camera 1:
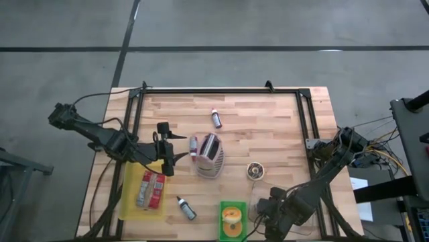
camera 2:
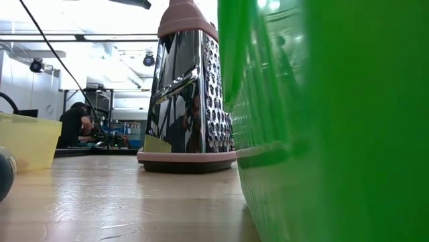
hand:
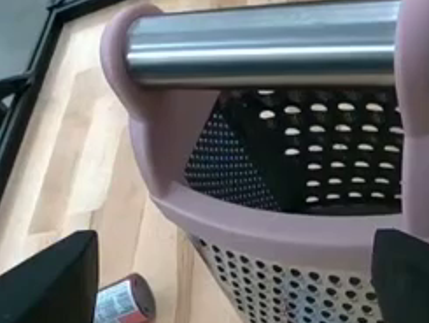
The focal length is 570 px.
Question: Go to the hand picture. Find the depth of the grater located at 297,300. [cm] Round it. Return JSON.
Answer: {"estimate_cm": 20}

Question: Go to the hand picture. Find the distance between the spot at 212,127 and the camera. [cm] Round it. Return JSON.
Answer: {"estimate_cm": 24}

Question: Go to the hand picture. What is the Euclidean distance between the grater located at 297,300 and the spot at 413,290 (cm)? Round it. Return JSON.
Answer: {"estimate_cm": 12}

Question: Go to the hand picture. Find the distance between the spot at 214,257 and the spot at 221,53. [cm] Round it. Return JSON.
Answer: {"estimate_cm": 8}

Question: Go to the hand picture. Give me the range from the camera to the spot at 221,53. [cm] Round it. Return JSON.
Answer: {"estimate_cm": 17}

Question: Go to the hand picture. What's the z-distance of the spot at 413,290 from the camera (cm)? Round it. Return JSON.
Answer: {"estimate_cm": 9}

